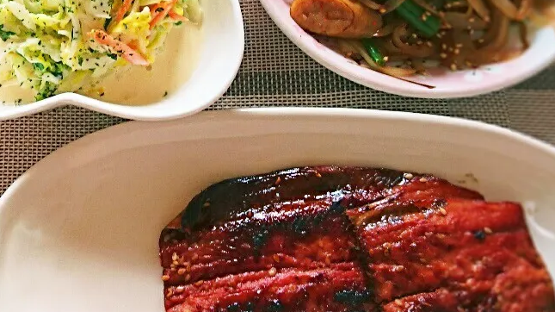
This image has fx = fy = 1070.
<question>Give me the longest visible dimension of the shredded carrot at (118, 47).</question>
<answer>2.3 centimeters</answer>
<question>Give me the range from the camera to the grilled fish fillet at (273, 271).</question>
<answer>37.5 centimeters</answer>
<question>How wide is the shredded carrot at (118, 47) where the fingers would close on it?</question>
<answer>0.5 centimeters</answer>
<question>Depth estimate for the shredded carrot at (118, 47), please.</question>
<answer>37.0 centimeters</answer>
